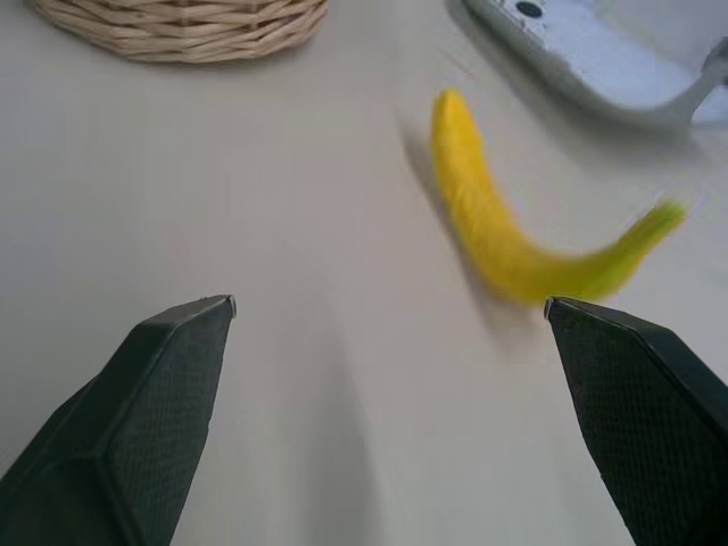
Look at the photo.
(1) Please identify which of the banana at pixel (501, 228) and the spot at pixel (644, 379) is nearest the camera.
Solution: The spot at pixel (644, 379)
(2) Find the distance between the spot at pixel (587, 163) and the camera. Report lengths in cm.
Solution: 31.8 centimetres
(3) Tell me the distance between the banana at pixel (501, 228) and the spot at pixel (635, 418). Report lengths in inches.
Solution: 6.0 inches
